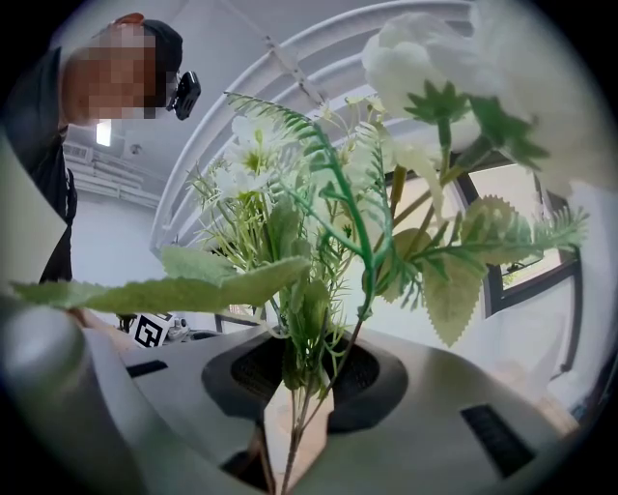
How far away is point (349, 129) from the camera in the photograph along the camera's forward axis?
2.098ft

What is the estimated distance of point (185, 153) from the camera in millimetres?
599

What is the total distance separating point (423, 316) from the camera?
2.170 ft

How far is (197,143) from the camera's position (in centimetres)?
57.6

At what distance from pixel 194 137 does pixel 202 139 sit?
0.149ft

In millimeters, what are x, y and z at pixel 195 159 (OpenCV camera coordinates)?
(-677, -520, 659)

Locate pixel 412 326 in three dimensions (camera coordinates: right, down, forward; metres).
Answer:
(0.601, 0.464, 0.681)

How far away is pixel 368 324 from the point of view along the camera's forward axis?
2.722 ft

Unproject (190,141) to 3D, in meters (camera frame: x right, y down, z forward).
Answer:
(-0.642, -0.567, 0.554)

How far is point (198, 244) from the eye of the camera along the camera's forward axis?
1.468 metres

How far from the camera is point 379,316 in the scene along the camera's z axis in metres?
0.802

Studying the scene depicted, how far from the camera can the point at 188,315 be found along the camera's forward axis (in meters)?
1.470

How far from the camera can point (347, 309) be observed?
34.99 inches
